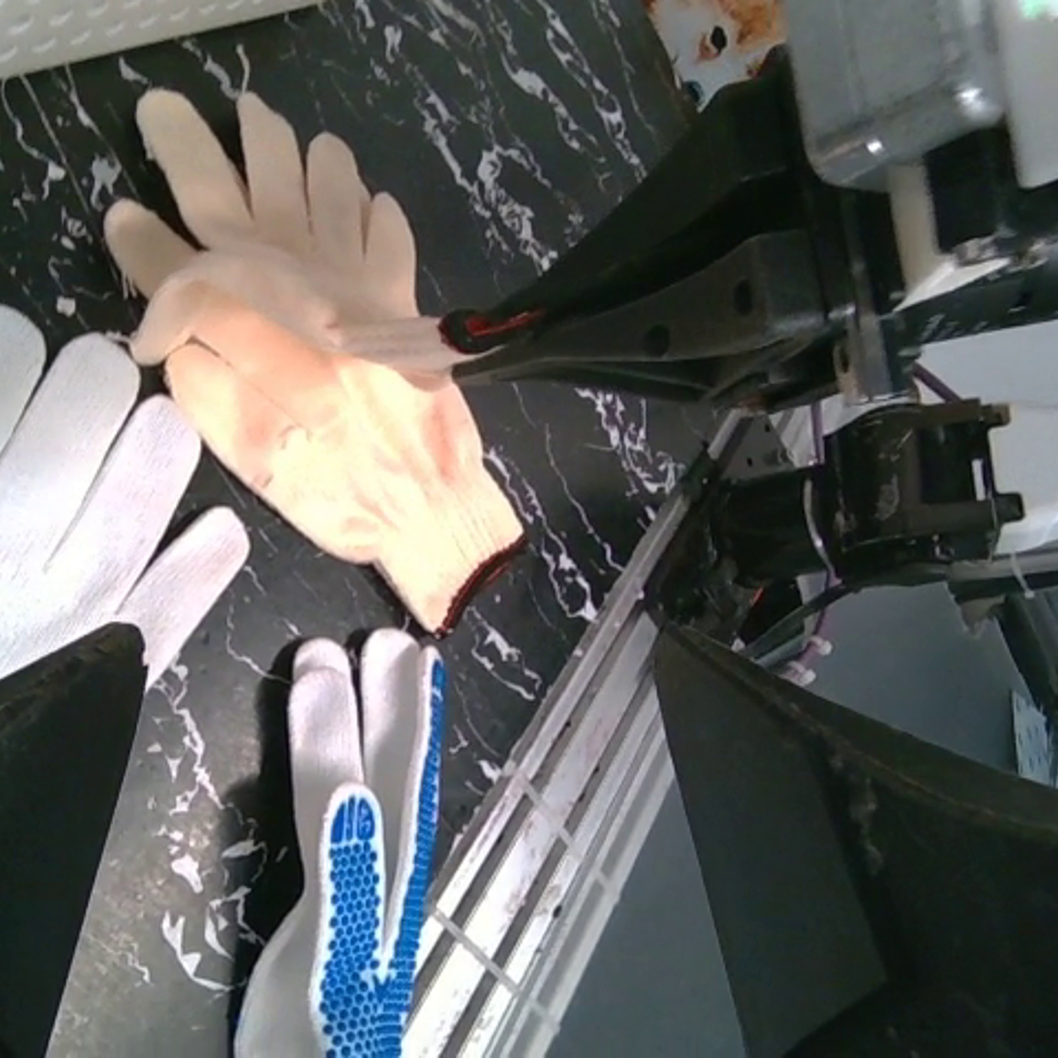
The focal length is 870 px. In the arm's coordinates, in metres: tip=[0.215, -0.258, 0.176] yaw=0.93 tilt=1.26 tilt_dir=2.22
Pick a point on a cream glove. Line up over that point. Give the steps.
Cream glove: at (362, 457)
Spot straight below the gripper: (65, 706)
Error right in the image: about 0.098 m
Error up in the image: about 0.103 m
Image right, in the arm's axes = (cos(yaw), sin(yaw)) = (cos(0.93), sin(0.93)) = (0.598, 0.802)
Image up, in the arm's axes = (-sin(yaw), cos(yaw)) = (-0.802, 0.598)
Move = error right * image right + error up * image up = 0.098 * (0.598, 0.802) + 0.103 * (-0.802, 0.598) = (-0.024, 0.140) m
Goal = tip + move = (0.215, -0.258) + (-0.024, 0.140) = (0.191, -0.118) m
Distance to move = sqrt((-0.024)^2 + 0.140^2) = 0.142 m
Lined up to begin with (within 0.02 m)? 0.142 >= 0.02, so no
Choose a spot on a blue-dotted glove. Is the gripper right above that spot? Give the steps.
Blue-dotted glove: at (333, 979)
Spot straight below the gripper: (65, 706)
Error right in the image: about 0.085 m
Error up in the image: about -0.084 m
Image right, in the arm's axes = (cos(yaw), sin(yaw)) = (cos(0.93), sin(0.93)) = (0.598, 0.802)
Image up, in the arm's axes = (-sin(yaw), cos(yaw)) = (-0.802, 0.598)
Move = error right * image right + error up * image up = 0.085 * (0.598, 0.802) + (-0.084) * (-0.802, 0.598) = (0.118, 0.018) m
Goal = tip + move = (0.215, -0.258) + (0.118, 0.018) = (0.333, -0.240) m
Distance to move = sqrt(0.118^2 + 0.018^2) = 0.119 m
Lined up (within 0.02 m)? 0.119 >= 0.02, so no
